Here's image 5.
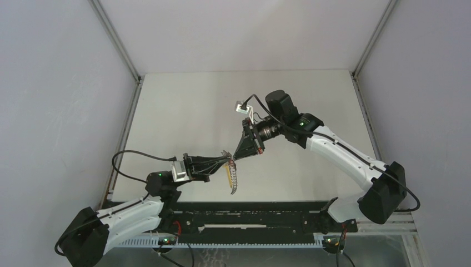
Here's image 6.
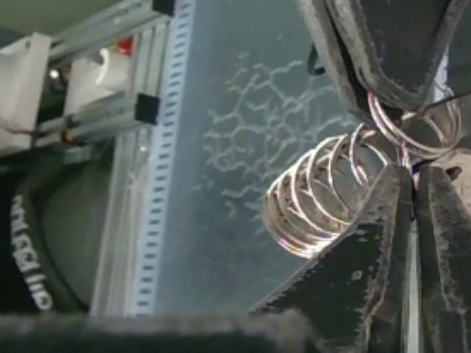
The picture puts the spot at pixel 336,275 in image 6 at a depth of 9.0 cm.
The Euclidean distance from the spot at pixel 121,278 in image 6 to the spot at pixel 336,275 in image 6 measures 72.2 cm.
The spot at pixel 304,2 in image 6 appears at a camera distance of 15.7 cm.
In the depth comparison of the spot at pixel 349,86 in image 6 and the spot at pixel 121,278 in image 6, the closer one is the spot at pixel 349,86 in image 6.
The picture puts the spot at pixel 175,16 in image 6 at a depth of 82.2 cm.
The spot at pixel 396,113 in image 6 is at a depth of 15.1 cm.
